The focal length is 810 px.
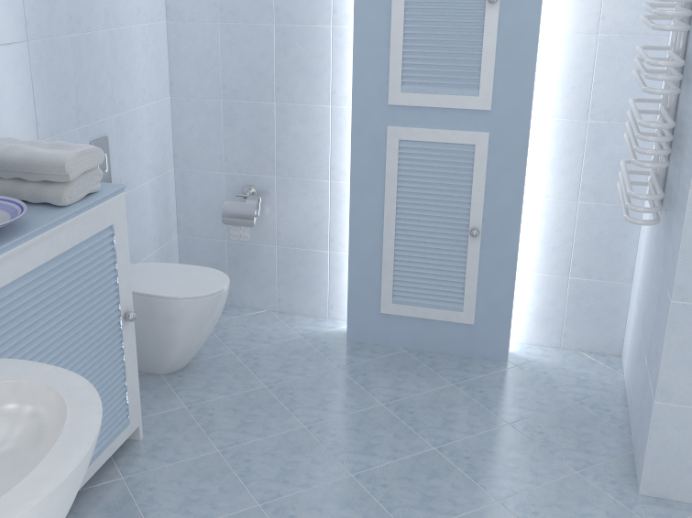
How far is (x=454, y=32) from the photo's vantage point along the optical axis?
3.06 m

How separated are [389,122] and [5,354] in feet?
5.82

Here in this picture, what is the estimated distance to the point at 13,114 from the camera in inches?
102

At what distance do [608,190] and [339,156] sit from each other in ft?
3.69

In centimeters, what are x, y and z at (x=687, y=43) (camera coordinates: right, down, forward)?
(107, -68, 259)

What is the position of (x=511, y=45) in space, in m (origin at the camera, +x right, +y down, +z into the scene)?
(0.61, -0.79, 3.03)

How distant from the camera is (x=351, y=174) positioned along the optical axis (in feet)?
11.0

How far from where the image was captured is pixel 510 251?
330 centimetres

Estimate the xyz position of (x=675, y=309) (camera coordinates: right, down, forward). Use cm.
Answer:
(96, 15, 240)

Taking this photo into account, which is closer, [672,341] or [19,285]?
[19,285]

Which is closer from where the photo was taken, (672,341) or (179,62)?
(672,341)

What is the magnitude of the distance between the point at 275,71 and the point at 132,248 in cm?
98

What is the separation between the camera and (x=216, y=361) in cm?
340

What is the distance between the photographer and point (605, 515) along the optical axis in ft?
8.26

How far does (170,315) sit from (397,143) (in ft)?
3.69

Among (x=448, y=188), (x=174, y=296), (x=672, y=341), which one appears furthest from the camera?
(x=448, y=188)

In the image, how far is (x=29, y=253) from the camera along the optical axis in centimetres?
209

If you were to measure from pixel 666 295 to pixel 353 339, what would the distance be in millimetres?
1486

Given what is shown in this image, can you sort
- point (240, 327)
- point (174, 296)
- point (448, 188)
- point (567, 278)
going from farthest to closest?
point (240, 327)
point (567, 278)
point (448, 188)
point (174, 296)

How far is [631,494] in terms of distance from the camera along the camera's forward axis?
2.62 m

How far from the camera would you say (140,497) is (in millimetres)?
2532

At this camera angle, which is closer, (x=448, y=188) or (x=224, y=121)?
(x=448, y=188)

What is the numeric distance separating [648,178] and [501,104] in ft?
2.20
